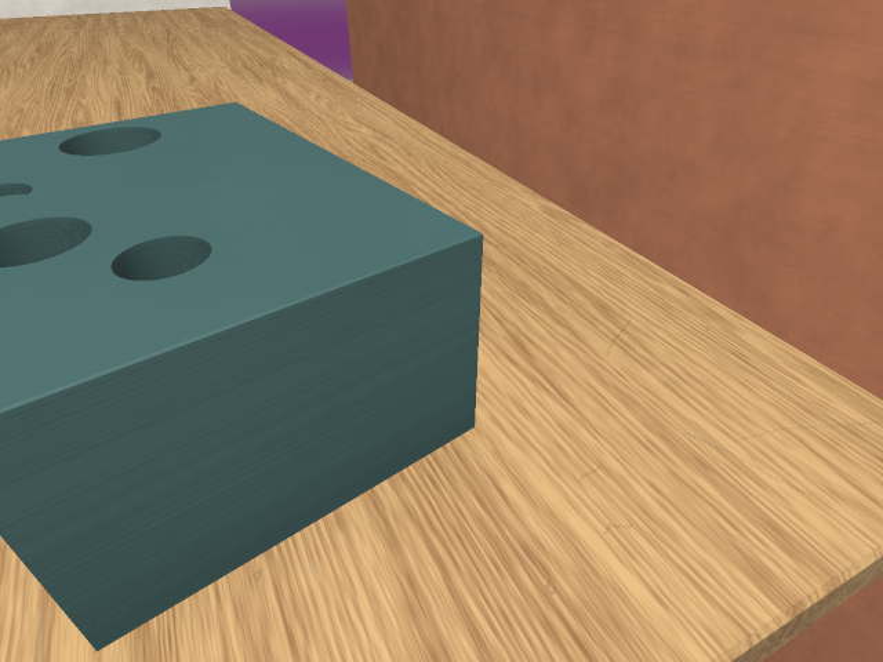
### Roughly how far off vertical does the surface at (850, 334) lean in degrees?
0 degrees

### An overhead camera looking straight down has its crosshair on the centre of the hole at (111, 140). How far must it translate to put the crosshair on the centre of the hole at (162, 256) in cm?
11cm

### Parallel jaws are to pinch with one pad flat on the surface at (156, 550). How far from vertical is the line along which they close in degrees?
90 degrees

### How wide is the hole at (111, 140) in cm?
4cm

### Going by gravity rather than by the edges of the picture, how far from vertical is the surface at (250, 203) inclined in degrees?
90 degrees

